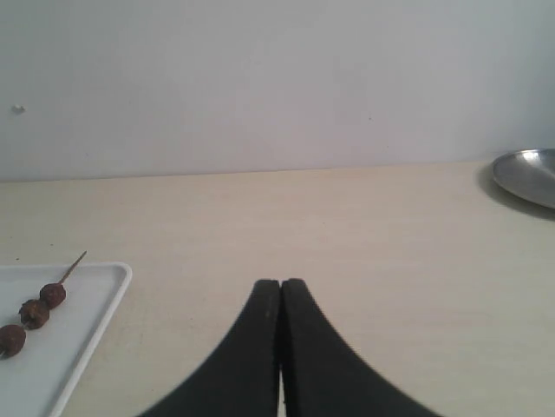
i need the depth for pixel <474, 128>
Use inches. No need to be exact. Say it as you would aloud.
twenty-six inches
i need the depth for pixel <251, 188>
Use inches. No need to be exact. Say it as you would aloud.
twenty-six inches
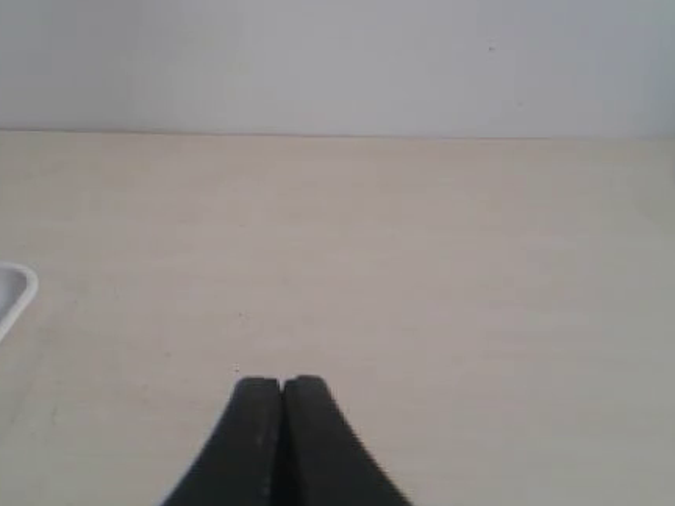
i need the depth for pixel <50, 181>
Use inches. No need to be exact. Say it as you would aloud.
twenty-four inches
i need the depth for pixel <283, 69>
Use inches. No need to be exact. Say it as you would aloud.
twenty-six inches
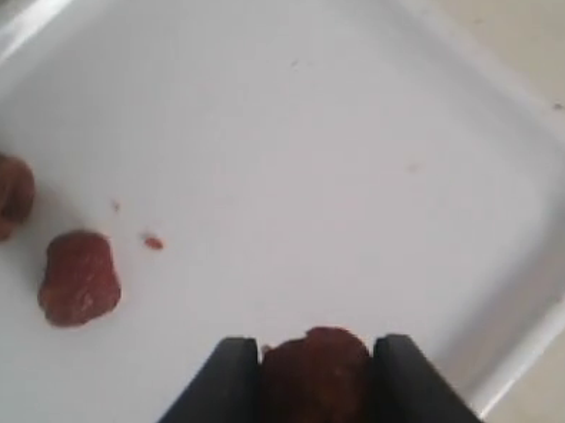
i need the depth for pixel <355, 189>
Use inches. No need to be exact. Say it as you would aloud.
nine inches
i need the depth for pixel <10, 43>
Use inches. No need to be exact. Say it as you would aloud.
ten inches
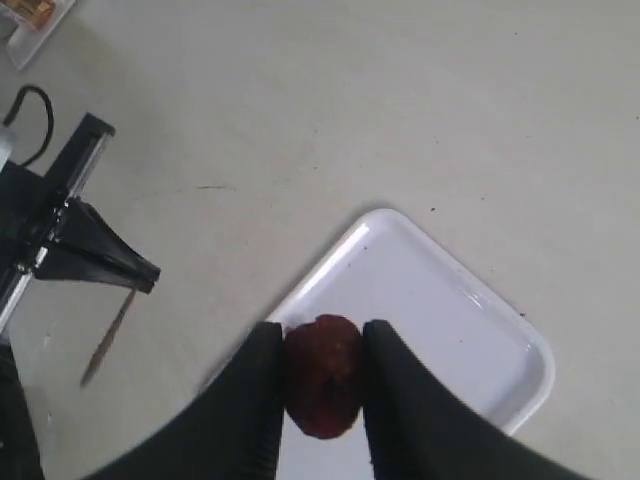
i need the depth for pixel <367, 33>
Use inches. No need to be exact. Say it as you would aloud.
twenty-one inches
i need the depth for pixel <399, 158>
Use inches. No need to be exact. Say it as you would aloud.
eighteen inches
